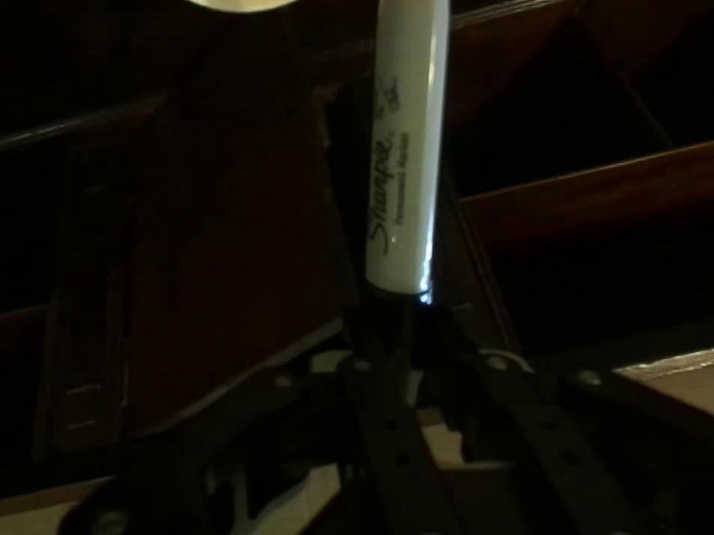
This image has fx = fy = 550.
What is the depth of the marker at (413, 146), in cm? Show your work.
Real span ≈ 1.8 cm
Opposite edges: (371, 144), (440, 148)
Span in pixels = sqrt((440 - 371)^2 + (148 - 144)^2) = 69 px
Depth = focal length * real span / span in pixels = 550 * 1.8 / 69 = 14.3 cm
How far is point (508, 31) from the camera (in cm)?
37.2
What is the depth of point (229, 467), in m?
0.101
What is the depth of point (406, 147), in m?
0.141
